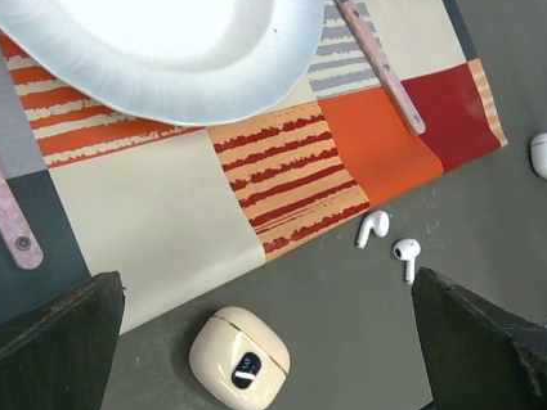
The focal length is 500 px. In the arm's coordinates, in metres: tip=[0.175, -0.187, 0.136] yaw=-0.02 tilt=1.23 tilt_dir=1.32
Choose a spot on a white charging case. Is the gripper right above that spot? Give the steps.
White charging case: pixel (240, 360)
Where the gripper would land: (134, 316)
Error right in the image ≈ 0.050 m
Error up in the image ≈ -0.021 m
Image right, in the arm's axes = (cos(yaw), sin(yaw)) = (cos(-0.02), sin(-0.02)) = (1.000, -0.020)
Image up, in the arm's axes = (-sin(yaw), cos(yaw)) = (0.020, 1.000)
Move = error right * image right + error up * image up = 0.050 * (1.000, -0.020) + (-0.021) * (0.020, 1.000) = (0.050, -0.022) m
Goal = tip + move = (0.175, -0.187) + (0.050, -0.022) = (0.225, -0.209) m
Distance to move = sqrt(0.050^2 + (-0.022)^2) = 0.055 m
Lined up (within 0.02 m)? 0.055 >= 0.02, so no
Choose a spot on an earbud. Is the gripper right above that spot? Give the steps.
Earbud: pixel (377, 221)
Where the gripper would land: (134, 316)
Error right in the image ≈ 0.163 m
Error up in the image ≈ 0.072 m
Image right, in the arm's axes = (cos(yaw), sin(yaw)) = (cos(-0.02), sin(-0.02)) = (1.000, -0.020)
Image up, in the arm's axes = (-sin(yaw), cos(yaw)) = (0.020, 1.000)
Move = error right * image right + error up * image up = 0.163 * (1.000, -0.020) + 0.072 * (0.020, 1.000) = (0.164, 0.069) m
Goal = tip + move = (0.175, -0.187) + (0.164, 0.069) = (0.339, -0.118) m
Distance to move = sqrt(0.164^2 + 0.069^2) = 0.178 m
Lined up (within 0.02 m)? 0.178 >= 0.02, so no
